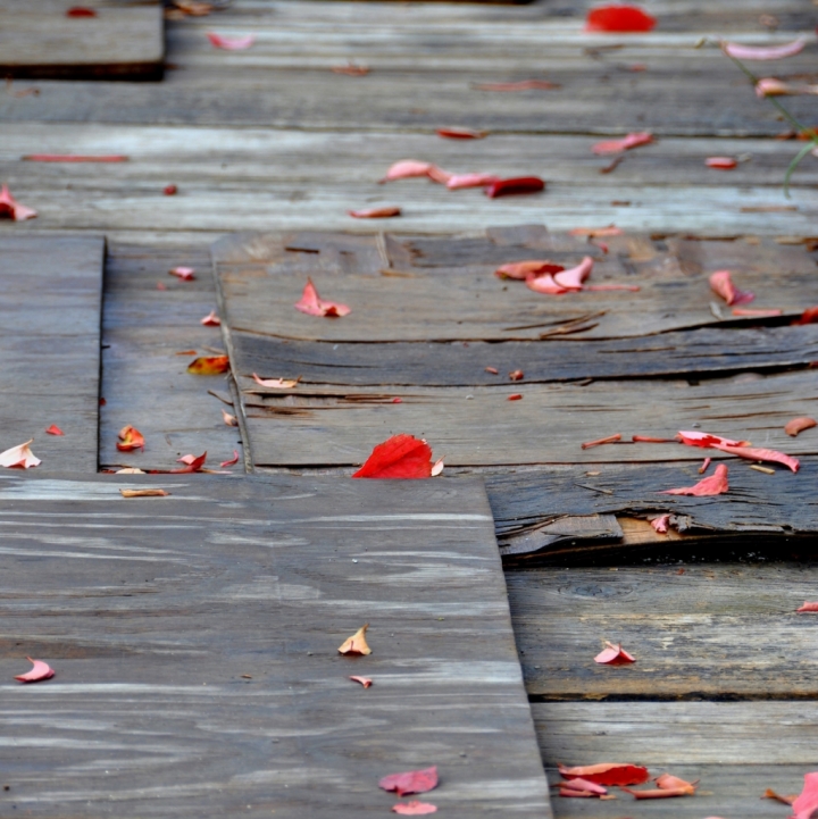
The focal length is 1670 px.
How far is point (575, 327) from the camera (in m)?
1.30
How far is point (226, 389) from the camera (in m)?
1.21
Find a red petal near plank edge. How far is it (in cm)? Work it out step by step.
Pixel: (608, 774)
Endpoints: (559, 771), (649, 775)
Span in the image = √((649 − 559)² + (775 − 771)²) = 90 px
True span ≈ 5.0 cm
Depth = focal length × true span ÷ span in the image = 1670 × 5.0 ÷ 90 = 92.8 cm
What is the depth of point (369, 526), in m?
1.05
